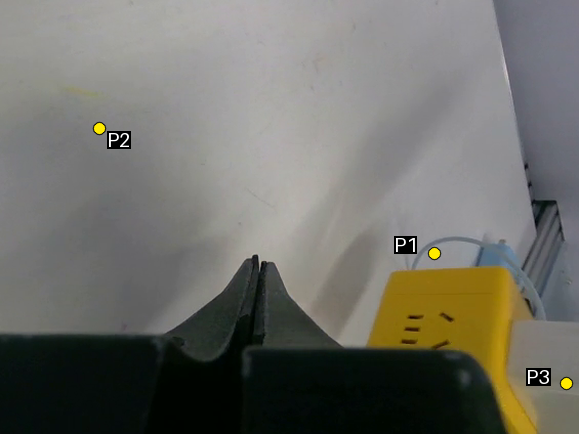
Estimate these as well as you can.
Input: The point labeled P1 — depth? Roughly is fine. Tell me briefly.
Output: Its depth is about 350 millimetres.
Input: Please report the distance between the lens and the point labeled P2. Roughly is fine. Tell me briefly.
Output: 157 millimetres from the camera.
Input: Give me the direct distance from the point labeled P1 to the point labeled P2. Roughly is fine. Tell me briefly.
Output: I get 287 millimetres.
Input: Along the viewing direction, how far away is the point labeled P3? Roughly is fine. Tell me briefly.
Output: Somewhere near 141 millimetres.
